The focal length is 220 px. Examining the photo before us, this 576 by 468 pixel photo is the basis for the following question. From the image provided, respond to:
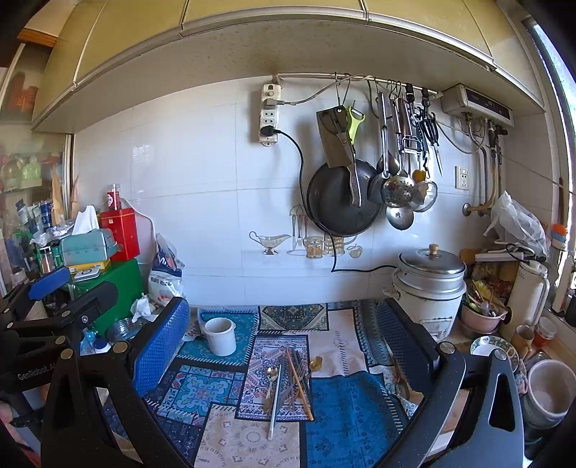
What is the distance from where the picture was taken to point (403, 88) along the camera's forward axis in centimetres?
50.9

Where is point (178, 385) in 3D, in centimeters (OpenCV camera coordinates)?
(-27.4, 38.9, 44.6)

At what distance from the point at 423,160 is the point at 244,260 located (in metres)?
0.664

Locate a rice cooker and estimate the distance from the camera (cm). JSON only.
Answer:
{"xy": [430, 288], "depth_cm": 48.4}

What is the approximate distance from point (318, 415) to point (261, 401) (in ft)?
0.459

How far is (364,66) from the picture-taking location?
47.3 cm

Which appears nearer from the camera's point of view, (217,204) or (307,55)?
(307,55)

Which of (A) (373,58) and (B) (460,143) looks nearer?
(A) (373,58)

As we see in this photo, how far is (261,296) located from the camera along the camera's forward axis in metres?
0.769

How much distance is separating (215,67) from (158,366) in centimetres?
71.1

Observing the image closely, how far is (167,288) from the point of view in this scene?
65.3cm

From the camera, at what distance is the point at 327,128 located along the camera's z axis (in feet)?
1.841

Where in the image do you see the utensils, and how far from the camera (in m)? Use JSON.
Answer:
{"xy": [295, 372], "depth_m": 0.503}

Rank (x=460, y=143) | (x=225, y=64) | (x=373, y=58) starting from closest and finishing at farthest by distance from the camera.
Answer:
1. (x=373, y=58)
2. (x=225, y=64)
3. (x=460, y=143)

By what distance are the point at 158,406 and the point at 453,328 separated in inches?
36.38

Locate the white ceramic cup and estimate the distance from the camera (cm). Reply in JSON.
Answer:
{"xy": [220, 335], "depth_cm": 55.9}

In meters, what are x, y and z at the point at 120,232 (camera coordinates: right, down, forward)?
(-0.585, -0.020, 0.648)

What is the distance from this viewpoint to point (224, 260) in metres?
0.745

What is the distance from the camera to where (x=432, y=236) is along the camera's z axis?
2.243 ft

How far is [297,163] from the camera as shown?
0.657 metres

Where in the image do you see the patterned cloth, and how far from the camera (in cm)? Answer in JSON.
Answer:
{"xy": [345, 413], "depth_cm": 36.9}
